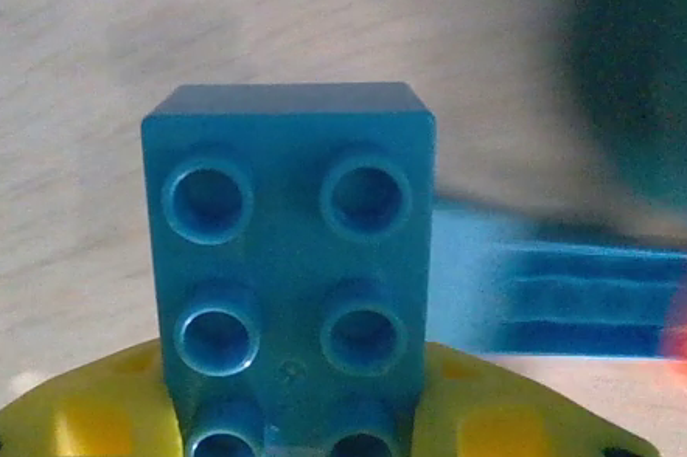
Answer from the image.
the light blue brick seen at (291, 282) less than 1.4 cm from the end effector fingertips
nope
